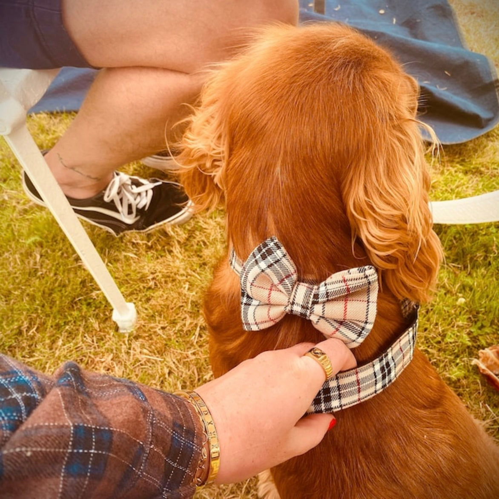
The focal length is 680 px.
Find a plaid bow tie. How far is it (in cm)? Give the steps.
Position in the image: (305, 299)
Endpoints: (230, 265), (375, 313)
Apparent span = √((375 - 230)² + (313 - 265)²) = 153 px
True span ≈ 11.1 cm
Depth = focal length · true span / apparent span = 680 · 11.1 / 153 = 49.3 cm
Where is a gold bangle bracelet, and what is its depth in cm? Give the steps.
Position in the image: (207, 429)
Endpoints: (192, 391), (214, 479)
Apparent span = √((214 - 192)² + (479 - 391)²) = 91 px
True span ≈ 6.2 cm
Depth = focal length · true span / apparent span = 680 · 6.2 / 91 = 46.3 cm
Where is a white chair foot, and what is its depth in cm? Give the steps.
Position in the image: (125, 318)
Endpoints: (121, 332), (130, 303)
Apparent span = √((130 - 121)² + (332 - 303)²) = 30 px
True span ≈ 3.4 cm
Depth = focal length · true span / apparent span = 680 · 3.4 / 30 = 77.1 cm
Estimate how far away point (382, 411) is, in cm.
51.5
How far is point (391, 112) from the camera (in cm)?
50.7
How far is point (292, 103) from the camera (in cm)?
49.0
